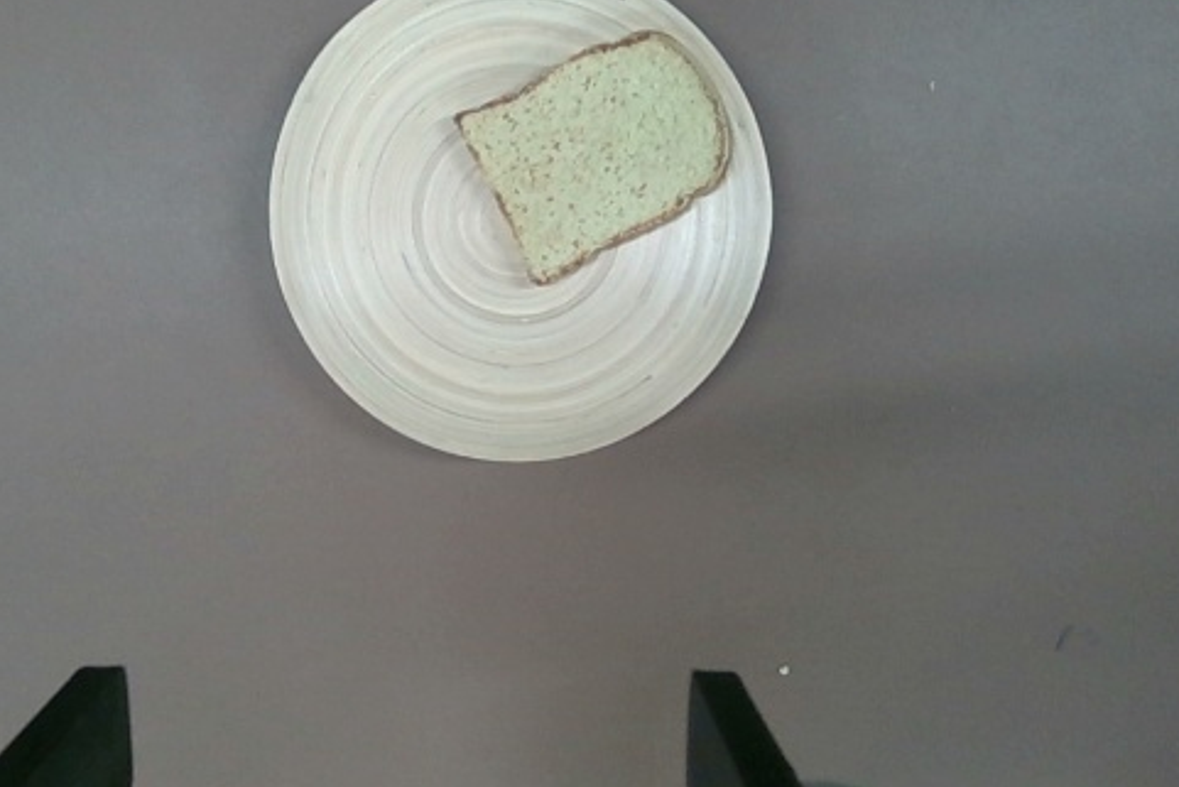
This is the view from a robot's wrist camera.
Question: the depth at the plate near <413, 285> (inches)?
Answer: about 23.8 inches

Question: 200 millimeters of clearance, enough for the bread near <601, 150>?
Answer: yes

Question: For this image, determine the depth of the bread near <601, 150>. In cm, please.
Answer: about 56.6 centimeters

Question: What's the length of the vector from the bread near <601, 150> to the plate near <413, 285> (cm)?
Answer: about 14.3 centimeters

